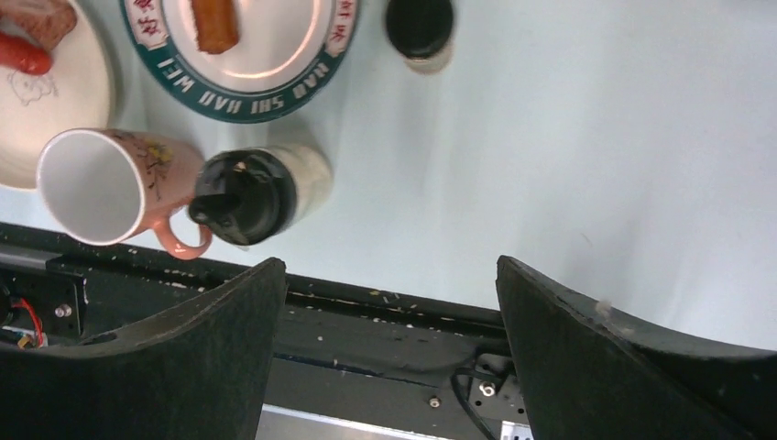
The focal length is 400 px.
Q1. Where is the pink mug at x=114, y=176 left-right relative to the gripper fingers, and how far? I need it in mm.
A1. Left: 216 mm

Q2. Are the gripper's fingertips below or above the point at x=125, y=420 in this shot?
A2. Above

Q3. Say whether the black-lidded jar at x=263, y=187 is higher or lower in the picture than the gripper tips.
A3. Higher

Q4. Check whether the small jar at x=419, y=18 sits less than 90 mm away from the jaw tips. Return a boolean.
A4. False

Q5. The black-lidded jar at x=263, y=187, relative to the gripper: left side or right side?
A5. Left

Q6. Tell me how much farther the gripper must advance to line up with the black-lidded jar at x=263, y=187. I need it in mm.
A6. Around 89 mm

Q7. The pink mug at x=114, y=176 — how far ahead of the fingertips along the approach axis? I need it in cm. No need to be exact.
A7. Around 14 cm

